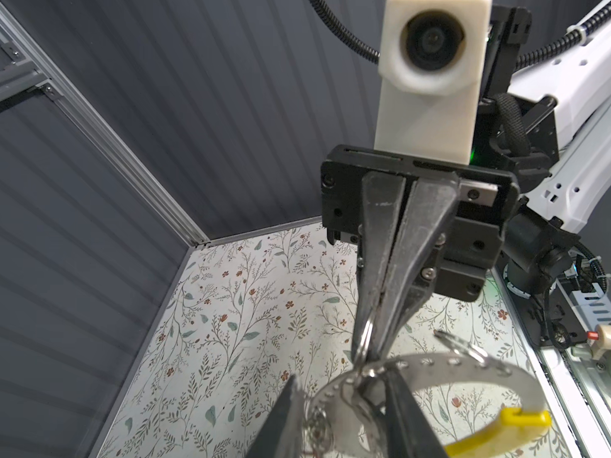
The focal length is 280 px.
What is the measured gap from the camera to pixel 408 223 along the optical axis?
0.384 ft

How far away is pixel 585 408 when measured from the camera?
0.295m

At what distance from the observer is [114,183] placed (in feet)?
2.298

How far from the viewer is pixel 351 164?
5.68 inches

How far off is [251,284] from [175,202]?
12.97 inches

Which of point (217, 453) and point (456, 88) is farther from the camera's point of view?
point (217, 453)

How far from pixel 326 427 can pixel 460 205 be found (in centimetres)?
11.8

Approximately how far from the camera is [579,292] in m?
0.372

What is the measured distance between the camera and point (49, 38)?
0.569 meters

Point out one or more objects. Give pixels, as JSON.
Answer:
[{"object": "yellow segment", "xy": [500, 436]}, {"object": "keyring", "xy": [439, 363]}]

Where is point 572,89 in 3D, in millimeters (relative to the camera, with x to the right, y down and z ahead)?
(206, -101, 189)

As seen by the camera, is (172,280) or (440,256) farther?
(172,280)

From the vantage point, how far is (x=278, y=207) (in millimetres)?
782

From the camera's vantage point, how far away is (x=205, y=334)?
0.611 meters

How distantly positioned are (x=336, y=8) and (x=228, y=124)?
12.07 inches

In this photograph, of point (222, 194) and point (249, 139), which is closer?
point (249, 139)

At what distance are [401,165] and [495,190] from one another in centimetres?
4.7

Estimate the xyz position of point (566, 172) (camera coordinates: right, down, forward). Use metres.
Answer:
(0.300, -0.061, 0.282)
